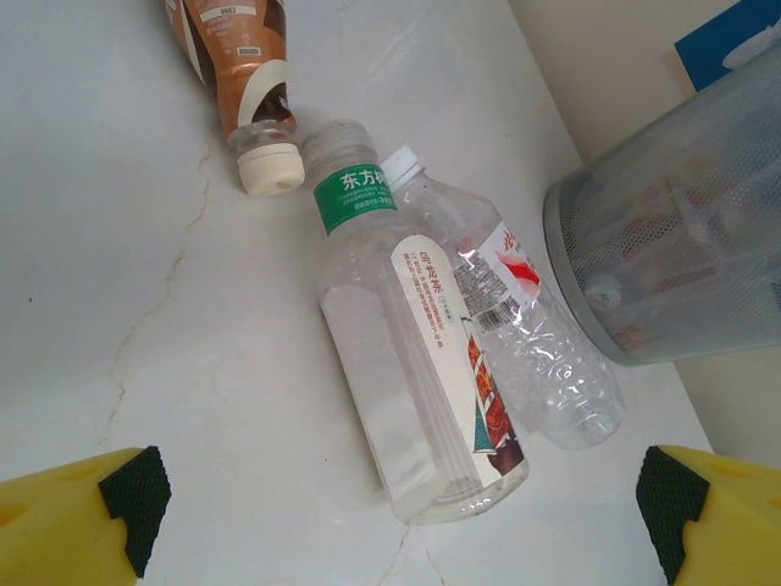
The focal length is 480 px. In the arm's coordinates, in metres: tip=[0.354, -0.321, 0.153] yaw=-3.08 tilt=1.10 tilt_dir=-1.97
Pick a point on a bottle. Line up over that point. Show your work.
Bottle: pixel (446, 448)
Where the gripper would land: (174, 504)
Gap right in the image ≈ 0.091 m
Gap up in the image ≈ 0.022 m
Image right, in the arm's axes = (cos(yaw), sin(yaw)) = (cos(-3.08), sin(-3.08)) = (-0.998, -0.062)
Image up, in the arm's axes = (-sin(yaw), cos(yaw)) = (0.062, -0.998)
Move = gap right * image right + gap up * image up = 0.091 * (-0.998, -0.062) + 0.022 * (0.062, -0.998) = (-0.089, -0.028) m
Goal = tip + move = (0.354, -0.321) + (-0.089, -0.028) = (0.265, -0.349) m
Length of the move = sqrt((-0.089)^2 + (-0.028)^2) = 0.093 m
Lined up before moving (within 0.02 m)? 0.093 >= 0.02, so no
